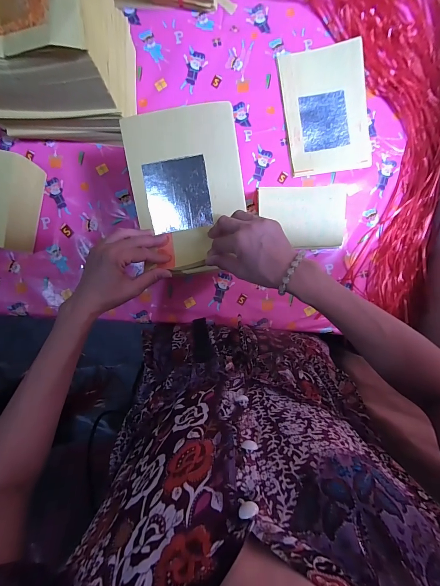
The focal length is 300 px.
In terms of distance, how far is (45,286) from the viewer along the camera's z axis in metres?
0.598

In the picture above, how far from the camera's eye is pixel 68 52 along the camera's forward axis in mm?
357

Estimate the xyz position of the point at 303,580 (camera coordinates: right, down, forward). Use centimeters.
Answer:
(4.3, 15.0, 15.4)

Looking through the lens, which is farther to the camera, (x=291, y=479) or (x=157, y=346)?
(x=157, y=346)

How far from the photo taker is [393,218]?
1.956ft

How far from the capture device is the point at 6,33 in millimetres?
361

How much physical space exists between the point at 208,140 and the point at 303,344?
0.362 m

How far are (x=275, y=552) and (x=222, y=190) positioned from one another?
397 millimetres

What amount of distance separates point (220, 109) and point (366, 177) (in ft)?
1.154

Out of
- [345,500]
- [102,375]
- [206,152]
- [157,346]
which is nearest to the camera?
[345,500]

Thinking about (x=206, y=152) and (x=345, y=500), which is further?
(x=206, y=152)

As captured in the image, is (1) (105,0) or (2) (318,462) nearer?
(2) (318,462)

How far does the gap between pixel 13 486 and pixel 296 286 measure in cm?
36.4

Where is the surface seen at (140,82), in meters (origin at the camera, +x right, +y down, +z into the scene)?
(-0.152, -0.404, 0.567)

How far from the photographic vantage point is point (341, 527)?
6.94 inches

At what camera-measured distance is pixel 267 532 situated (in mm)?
178

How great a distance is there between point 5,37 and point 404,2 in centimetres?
70.5

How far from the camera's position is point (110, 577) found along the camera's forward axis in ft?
0.560

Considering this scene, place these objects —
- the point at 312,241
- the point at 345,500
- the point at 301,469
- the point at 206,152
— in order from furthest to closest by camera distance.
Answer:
the point at 312,241 > the point at 206,152 > the point at 301,469 > the point at 345,500

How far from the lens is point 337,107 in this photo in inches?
23.04

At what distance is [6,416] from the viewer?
33.1 centimetres

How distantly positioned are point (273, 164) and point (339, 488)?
1.828 feet

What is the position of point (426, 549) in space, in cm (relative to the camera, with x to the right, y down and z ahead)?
(12.0, 14.9, 17.2)
